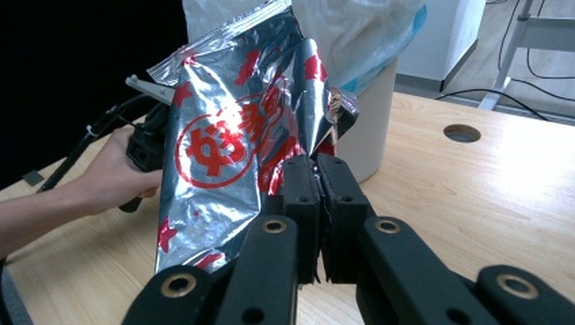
[request] What distance separates the surface at (277, 225) from the camera?
A: 2.1 cm
B: 7.4 cm
C: 4.0 cm
D: 1.1 cm
[reply] B: 7.4 cm
[request] In this picture, how far from the camera is the surface at (57, 107)?
A: 100.3 cm
B: 62.9 cm
[reply] A: 100.3 cm
[request] How far into the scene is the surface at (516, 37), counting from the camera?
A: 14.4 cm
B: 147.8 cm
C: 31.3 cm
D: 68.0 cm
[reply] B: 147.8 cm
[request] Say whether the surface at (516, 121) sits closer to the lens than the surface at (275, 95) does.
A: No
B: Yes
[reply] A: No
[request] Checking: how far is the surface at (536, 167) from my camera right now?
A: 8.9 cm
B: 74.6 cm
C: 36.7 cm
D: 18.0 cm
[reply] C: 36.7 cm
[request] Give me the range from the camera to the surface at (324, 123).
A: 12.8 cm
B: 21.5 cm
[reply] A: 12.8 cm
